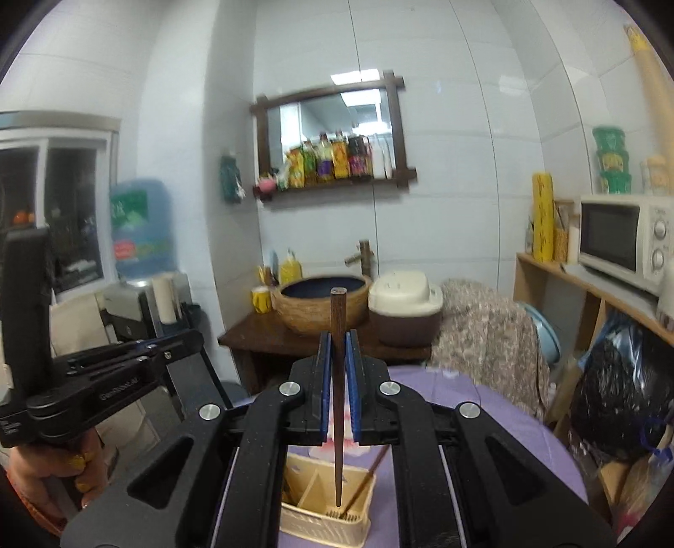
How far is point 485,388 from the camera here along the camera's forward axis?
0.481 m

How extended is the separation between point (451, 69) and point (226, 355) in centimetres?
169.8

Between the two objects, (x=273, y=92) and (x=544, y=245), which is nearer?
(x=544, y=245)

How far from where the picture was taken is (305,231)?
1229 millimetres

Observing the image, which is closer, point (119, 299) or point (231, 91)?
point (119, 299)

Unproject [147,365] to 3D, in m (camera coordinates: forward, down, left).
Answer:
(0.103, 0.049, 0.101)

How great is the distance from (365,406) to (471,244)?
117.9 cm

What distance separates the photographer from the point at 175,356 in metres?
0.144

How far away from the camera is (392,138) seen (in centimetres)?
103.1

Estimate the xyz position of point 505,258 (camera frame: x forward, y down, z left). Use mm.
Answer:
(1044, -63, -797)

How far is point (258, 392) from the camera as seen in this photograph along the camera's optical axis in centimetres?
96.1

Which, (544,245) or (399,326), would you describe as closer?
(399,326)

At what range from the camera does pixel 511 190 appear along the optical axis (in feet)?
3.169

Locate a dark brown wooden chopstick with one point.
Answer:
(337,380)

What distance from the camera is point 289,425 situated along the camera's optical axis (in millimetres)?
66

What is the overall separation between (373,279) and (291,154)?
698 mm

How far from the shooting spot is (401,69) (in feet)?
3.077

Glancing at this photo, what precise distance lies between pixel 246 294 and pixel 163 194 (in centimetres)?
58.7
